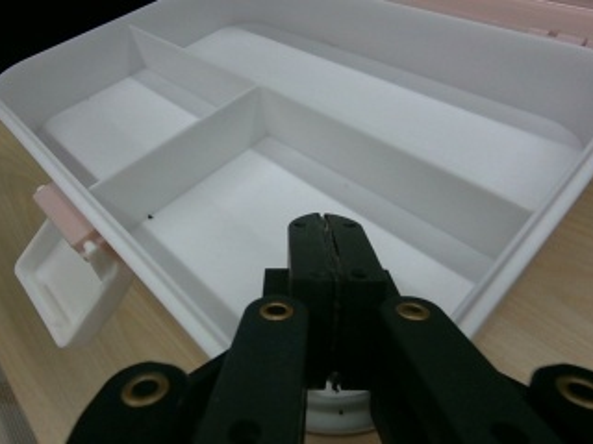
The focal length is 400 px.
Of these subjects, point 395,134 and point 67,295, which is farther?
point 395,134

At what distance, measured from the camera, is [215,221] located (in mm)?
142

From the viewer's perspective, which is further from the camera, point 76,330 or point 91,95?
point 91,95

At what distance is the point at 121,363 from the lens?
220 millimetres

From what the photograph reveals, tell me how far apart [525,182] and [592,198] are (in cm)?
16.8

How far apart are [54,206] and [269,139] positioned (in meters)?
0.08

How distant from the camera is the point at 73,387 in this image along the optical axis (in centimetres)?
21.4

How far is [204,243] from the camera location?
13.6cm

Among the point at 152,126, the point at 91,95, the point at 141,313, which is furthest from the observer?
the point at 141,313

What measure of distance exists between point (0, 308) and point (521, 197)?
0.30m

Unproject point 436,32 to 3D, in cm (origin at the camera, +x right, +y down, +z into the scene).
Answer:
(5.9, -8.0, 17.0)

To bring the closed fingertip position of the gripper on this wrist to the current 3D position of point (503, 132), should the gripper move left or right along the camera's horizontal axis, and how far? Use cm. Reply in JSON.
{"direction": "right", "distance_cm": 7.3}

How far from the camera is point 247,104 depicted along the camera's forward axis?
0.512 ft

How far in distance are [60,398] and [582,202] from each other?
332 mm

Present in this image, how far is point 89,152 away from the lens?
17.5 cm

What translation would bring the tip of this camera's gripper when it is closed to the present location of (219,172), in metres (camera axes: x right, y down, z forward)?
(-0.036, -0.026, 0.045)

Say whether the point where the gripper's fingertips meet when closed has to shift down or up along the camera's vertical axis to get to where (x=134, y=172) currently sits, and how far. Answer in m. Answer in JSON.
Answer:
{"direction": "up", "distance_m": 0.023}

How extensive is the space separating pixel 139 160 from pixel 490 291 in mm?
110

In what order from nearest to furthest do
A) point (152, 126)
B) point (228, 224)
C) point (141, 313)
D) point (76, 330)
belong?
point (76, 330)
point (228, 224)
point (152, 126)
point (141, 313)

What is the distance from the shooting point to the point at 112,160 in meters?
0.17

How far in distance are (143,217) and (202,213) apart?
21 mm

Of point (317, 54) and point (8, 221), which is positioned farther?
point (8, 221)

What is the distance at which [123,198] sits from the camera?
134mm

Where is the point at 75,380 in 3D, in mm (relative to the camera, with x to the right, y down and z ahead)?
(-121, 87, 217)

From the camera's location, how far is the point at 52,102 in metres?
0.19

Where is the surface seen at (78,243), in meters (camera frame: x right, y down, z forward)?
(-0.060, 0.006, 0.110)

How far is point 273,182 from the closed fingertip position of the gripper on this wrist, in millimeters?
48
